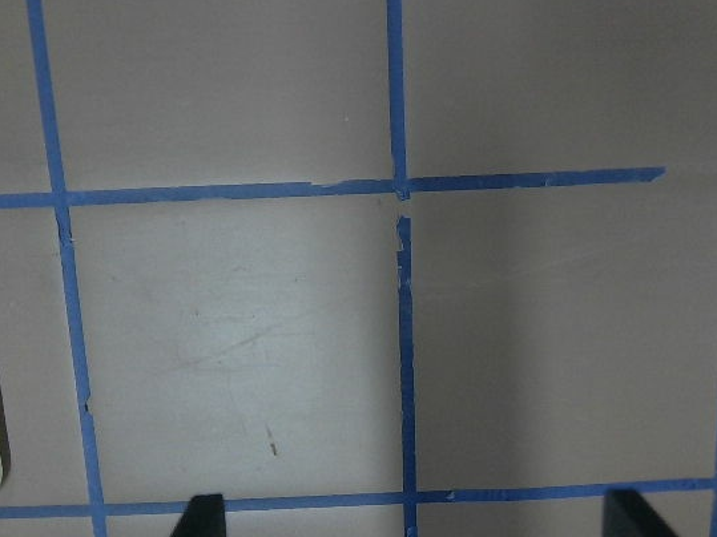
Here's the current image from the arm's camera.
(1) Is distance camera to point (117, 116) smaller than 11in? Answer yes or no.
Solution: No.
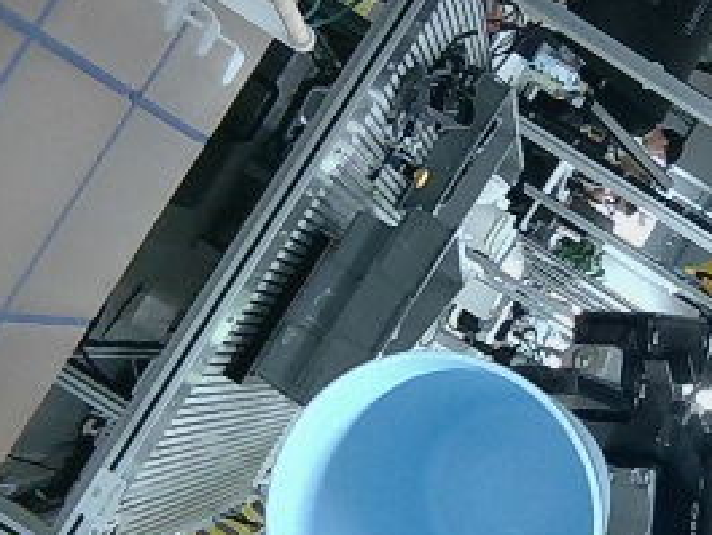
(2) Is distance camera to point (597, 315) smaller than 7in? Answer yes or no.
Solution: No.
